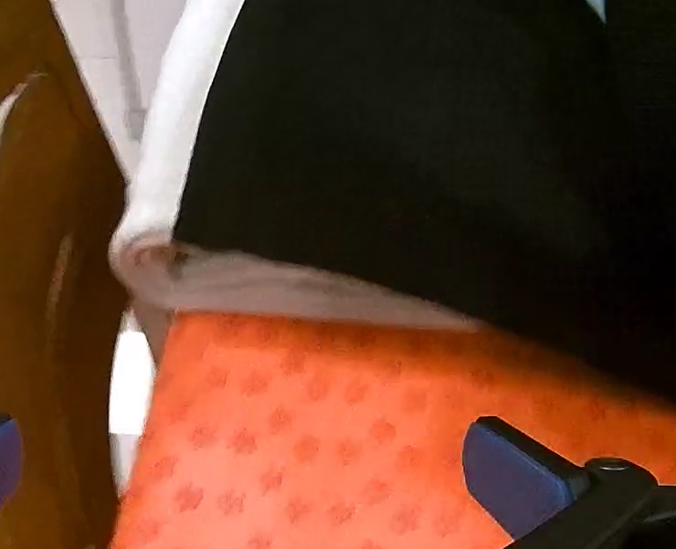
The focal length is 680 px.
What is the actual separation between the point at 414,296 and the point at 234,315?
95 mm

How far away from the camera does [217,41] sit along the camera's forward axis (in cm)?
34.3

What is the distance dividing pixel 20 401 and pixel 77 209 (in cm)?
17.8

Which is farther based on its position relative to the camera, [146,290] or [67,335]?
[67,335]

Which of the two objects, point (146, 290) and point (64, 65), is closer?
point (146, 290)

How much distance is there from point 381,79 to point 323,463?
6.71 inches

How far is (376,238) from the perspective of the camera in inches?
10.78

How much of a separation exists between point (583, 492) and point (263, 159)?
0.697 ft

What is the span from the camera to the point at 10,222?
0.39 m

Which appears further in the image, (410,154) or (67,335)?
(67,335)

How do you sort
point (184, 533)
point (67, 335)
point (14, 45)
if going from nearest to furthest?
point (184, 533), point (14, 45), point (67, 335)

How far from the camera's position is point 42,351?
0.40m

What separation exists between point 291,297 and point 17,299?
18.2 cm

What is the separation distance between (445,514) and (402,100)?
179mm

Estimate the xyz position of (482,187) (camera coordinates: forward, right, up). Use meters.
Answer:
(0.286, 0.062, 0.036)

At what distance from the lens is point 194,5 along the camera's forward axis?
37.5 cm

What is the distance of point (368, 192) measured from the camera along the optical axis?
0.914 feet

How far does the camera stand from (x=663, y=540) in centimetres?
8.6

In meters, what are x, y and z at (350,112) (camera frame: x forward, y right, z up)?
(0.292, 0.006, 0.070)

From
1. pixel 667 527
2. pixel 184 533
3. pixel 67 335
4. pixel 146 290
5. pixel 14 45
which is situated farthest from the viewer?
pixel 67 335

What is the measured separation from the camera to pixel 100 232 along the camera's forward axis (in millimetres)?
503

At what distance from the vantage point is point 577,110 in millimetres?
316

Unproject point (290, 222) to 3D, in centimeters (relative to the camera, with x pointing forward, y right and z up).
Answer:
(27.2, -1.9, 2.1)
